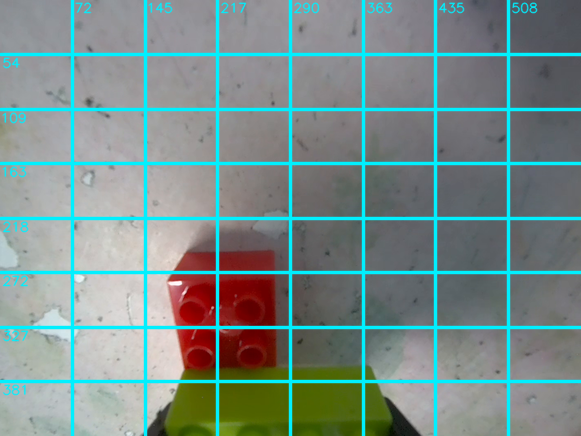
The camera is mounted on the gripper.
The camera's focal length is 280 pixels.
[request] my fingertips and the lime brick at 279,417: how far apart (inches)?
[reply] ~1.1 inches.
